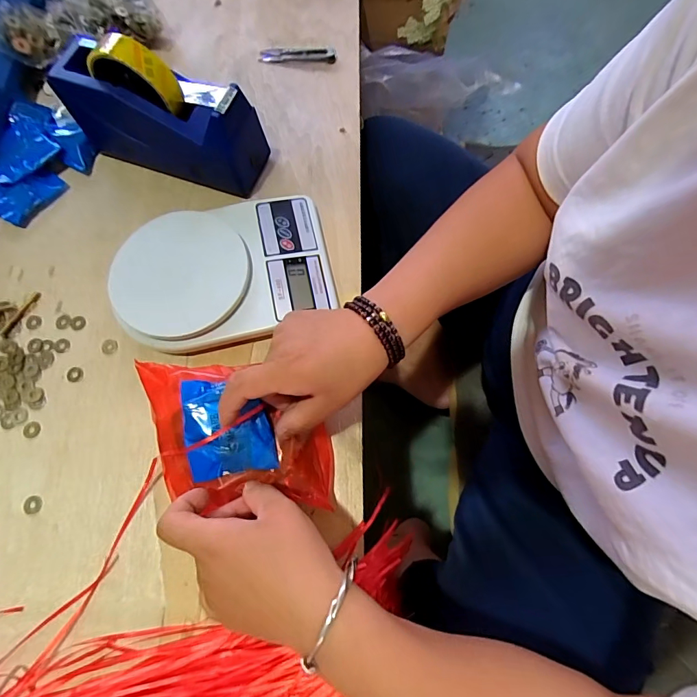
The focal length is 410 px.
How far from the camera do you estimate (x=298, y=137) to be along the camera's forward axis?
0.491 m

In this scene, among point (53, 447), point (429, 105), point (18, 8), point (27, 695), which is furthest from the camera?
point (429, 105)

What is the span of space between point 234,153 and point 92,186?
19.0 cm

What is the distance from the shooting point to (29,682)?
1.047ft

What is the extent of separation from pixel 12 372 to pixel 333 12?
59.4 centimetres

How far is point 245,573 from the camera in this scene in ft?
0.797

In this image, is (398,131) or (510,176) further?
(398,131)

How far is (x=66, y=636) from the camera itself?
33.4 centimetres

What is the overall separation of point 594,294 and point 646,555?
145mm

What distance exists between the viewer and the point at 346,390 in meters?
0.300

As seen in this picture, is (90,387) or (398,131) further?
(398,131)

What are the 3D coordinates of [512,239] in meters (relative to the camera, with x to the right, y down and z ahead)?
(0.131, -0.087, 0.328)

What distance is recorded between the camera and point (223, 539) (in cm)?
25.2

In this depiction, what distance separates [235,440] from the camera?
0.314 m

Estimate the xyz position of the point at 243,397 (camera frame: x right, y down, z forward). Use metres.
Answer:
(-0.072, 0.034, 0.280)

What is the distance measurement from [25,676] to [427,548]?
46.5 centimetres

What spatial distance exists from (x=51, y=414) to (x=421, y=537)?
50.9 centimetres

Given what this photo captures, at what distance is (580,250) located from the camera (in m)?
0.251

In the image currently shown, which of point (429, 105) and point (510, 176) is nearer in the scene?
point (510, 176)

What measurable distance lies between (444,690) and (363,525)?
0.452ft

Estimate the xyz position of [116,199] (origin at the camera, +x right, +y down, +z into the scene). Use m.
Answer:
(-0.265, -0.170, 0.466)

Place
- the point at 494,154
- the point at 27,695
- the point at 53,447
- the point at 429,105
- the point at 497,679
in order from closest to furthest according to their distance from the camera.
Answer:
the point at 497,679 → the point at 27,695 → the point at 53,447 → the point at 429,105 → the point at 494,154

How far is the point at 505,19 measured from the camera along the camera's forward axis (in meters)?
1.061
